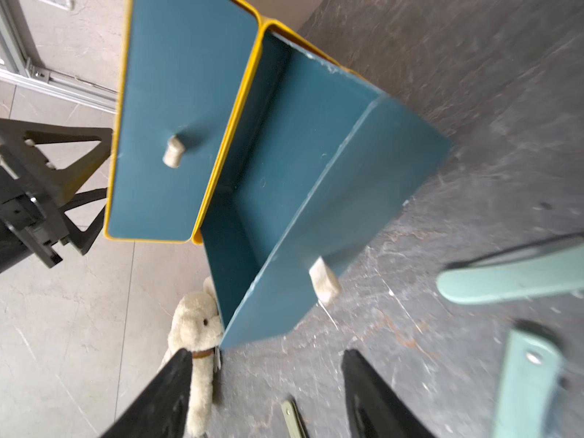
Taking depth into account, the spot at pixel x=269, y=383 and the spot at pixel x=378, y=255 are 256 millimetres apart.
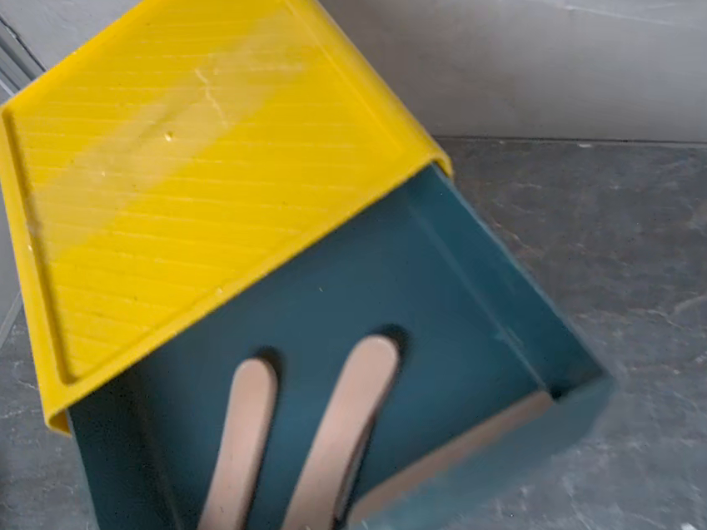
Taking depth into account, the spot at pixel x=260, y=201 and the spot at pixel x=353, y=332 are 73 millimetres apart.
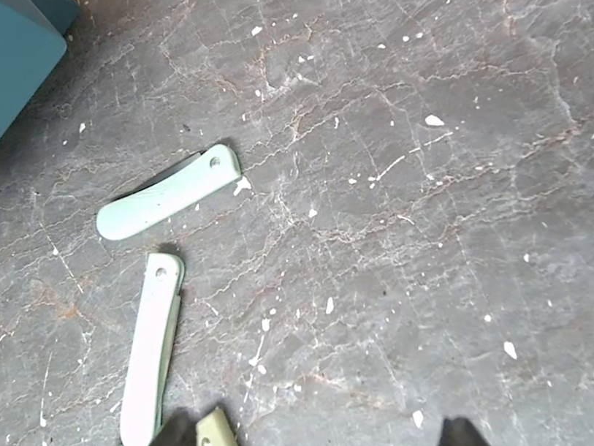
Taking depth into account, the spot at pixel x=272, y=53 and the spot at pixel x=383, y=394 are 181 millimetres apart.
